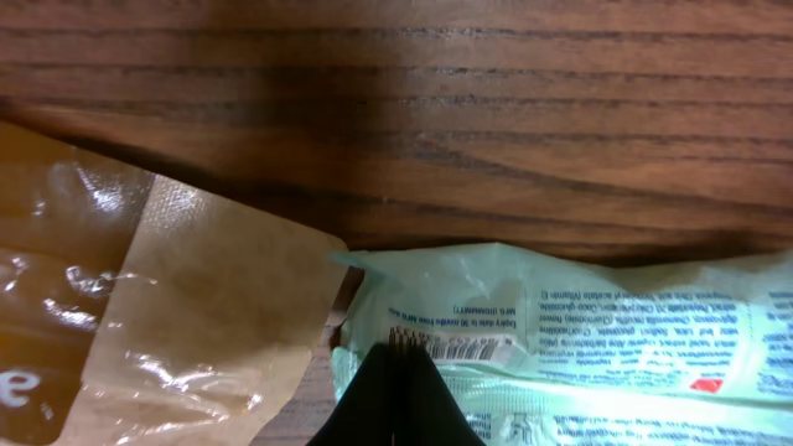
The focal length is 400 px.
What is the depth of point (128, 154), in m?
0.084
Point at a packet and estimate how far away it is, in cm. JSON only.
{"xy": [667, 328], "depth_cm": 9.0}
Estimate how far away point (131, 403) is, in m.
0.087
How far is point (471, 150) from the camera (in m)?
0.093
